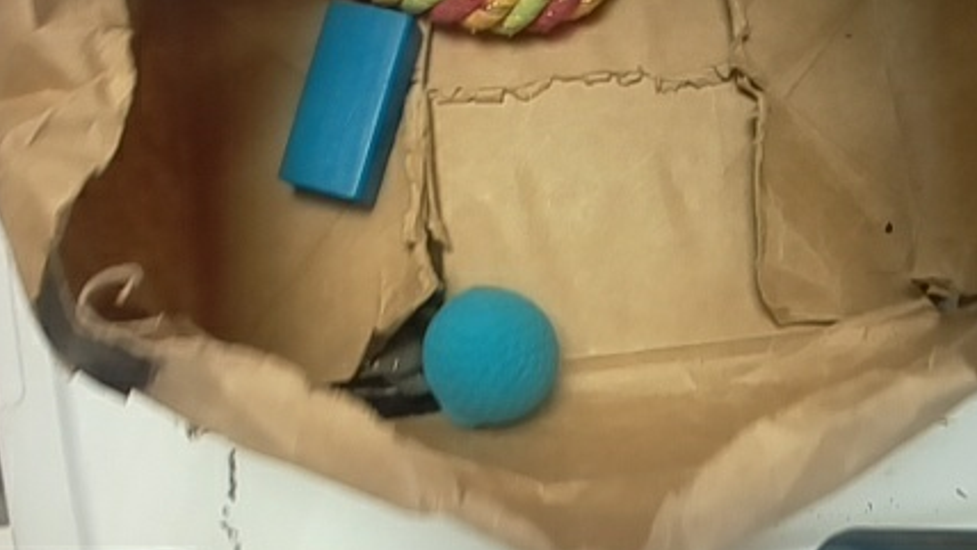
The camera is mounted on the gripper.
- With the gripper fingers opening to 1.5 centimetres, is the blue block at [359, 74] too wide to fit between them? Return a boolean.
= True
- In screen terms, is the blue ball up or down from the blue block at [359, 74]?
= down
- Hey, can you tell me if the blue ball is narrower than 2 centimetres? Return a boolean.
= False
